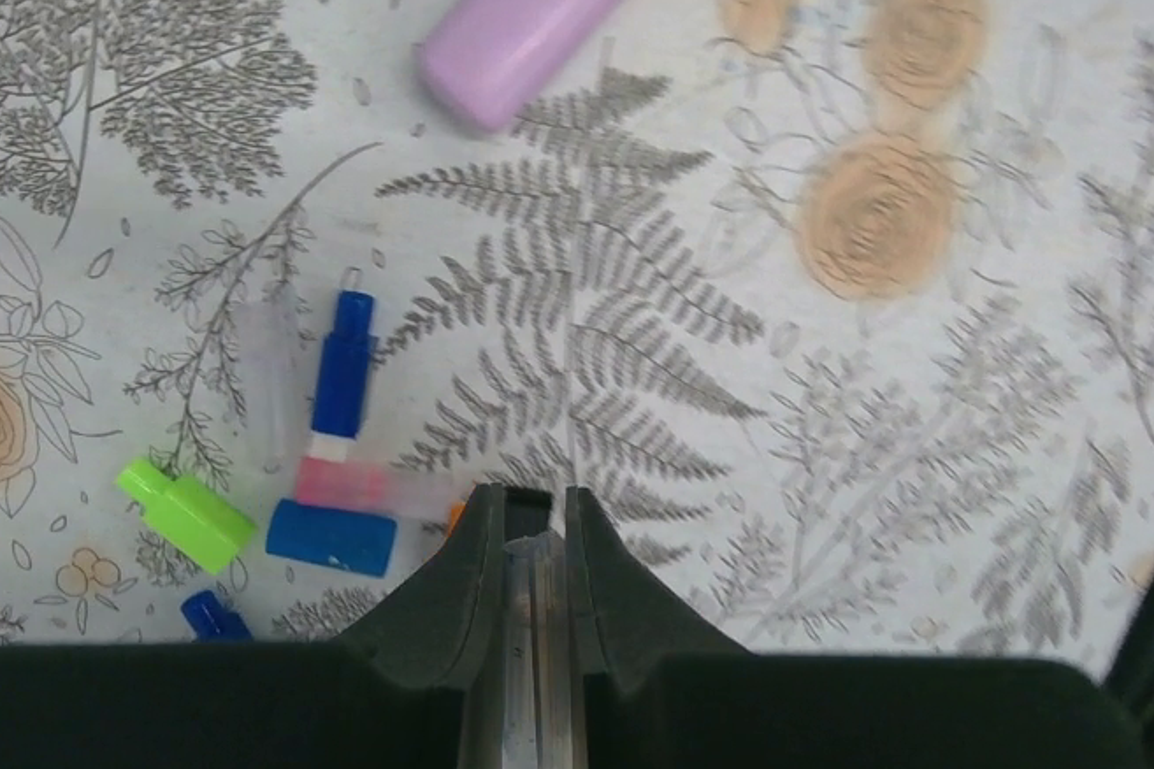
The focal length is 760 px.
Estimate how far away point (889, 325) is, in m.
0.193
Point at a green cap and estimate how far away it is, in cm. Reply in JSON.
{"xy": [185, 517], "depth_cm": 18.8}
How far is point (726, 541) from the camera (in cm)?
21.0
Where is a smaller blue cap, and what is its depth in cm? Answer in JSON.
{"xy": [213, 615], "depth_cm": 20.1}
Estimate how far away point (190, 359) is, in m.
0.187
